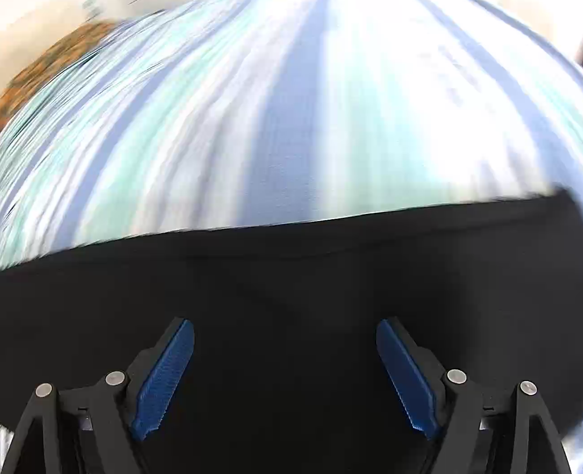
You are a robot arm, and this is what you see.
**Determine whether the pants at pixel x=280, y=287 is positioned at a distance of less than 30 cm from the camera. (yes/no)**
yes

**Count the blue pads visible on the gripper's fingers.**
Two

**What is the depth value of the spot at pixel x=228, y=389 in cm?**
approx. 10.5 cm

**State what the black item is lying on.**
The black item is lying on a striped cloth in white, blue and pale green.

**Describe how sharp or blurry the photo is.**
The striped background and dark fabric look blurry, while the gripper at the bottom is sharper.

